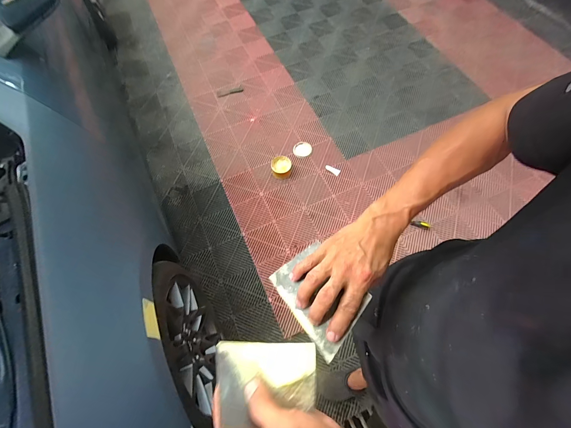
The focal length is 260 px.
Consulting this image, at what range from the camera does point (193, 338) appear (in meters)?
1.030

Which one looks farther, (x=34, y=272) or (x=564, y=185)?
(x=34, y=272)

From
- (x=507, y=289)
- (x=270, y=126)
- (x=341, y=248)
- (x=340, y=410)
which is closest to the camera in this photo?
(x=507, y=289)

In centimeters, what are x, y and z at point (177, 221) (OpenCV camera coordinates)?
(-64.8, 4.8, 153.6)

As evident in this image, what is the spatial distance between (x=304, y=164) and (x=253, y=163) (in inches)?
13.60

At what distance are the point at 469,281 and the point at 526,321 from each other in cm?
7.4

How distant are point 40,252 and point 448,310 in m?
0.781

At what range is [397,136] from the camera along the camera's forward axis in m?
1.855

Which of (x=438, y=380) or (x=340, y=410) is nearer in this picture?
(x=438, y=380)

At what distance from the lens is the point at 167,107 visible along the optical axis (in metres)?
2.080

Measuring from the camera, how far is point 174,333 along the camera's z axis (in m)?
0.878

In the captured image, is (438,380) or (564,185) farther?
(438,380)

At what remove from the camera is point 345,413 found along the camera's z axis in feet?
3.765

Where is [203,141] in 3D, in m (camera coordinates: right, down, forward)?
(-0.595, -0.530, 1.862)

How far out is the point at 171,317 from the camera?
2.830ft

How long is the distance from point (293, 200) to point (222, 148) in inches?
26.19

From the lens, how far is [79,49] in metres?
1.603

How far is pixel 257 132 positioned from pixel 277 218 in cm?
71.6

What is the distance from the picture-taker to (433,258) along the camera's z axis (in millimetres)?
426

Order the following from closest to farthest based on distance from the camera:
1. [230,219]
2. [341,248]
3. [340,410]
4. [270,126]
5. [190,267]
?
[341,248] → [340,410] → [190,267] → [230,219] → [270,126]

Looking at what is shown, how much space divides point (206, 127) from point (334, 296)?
188.6 centimetres

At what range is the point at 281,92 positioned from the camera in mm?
2031

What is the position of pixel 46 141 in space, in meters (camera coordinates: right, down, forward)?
(-0.703, -0.215, 0.753)
